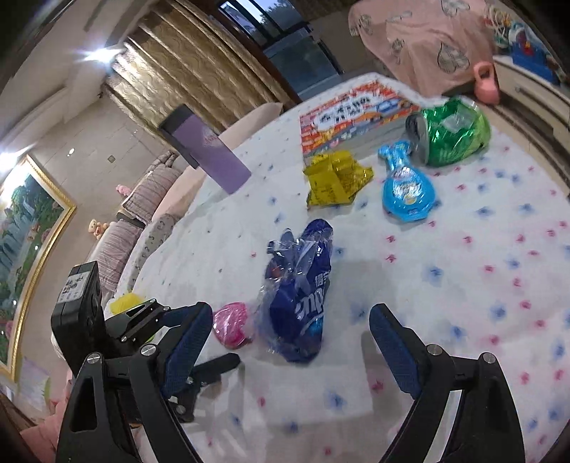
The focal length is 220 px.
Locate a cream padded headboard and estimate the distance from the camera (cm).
No cream padded headboard in view, so I can't say.
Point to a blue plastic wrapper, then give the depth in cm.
(301,292), 12.4 centimeters
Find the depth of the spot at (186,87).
165.4 centimeters.
